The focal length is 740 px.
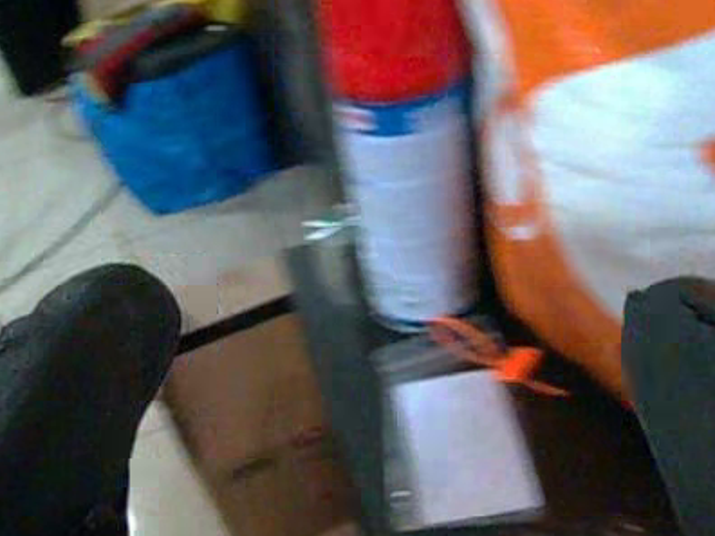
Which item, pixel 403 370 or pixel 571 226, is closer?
pixel 571 226

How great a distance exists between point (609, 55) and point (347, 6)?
0.373 feet

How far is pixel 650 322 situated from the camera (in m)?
0.095

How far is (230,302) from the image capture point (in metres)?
0.892

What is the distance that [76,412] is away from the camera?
0.071 m

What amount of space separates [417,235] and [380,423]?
0.329 ft

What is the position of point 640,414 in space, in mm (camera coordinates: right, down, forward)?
(38, 20, 98)

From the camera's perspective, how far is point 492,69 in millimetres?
286

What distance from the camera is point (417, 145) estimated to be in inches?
13.05

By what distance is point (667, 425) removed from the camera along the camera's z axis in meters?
0.090

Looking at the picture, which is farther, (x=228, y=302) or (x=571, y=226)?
(x=228, y=302)

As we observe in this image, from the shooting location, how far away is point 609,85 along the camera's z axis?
0.772 ft

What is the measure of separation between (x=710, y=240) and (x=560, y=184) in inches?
2.11

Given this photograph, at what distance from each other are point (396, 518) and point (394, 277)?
0.123 m

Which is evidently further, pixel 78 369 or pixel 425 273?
pixel 425 273

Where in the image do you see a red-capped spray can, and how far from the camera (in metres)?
(405, 129), 0.325 metres

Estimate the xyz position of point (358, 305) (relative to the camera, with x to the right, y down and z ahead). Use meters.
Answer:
(0.000, 0.023, 0.441)

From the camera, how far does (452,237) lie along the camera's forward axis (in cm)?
36.7
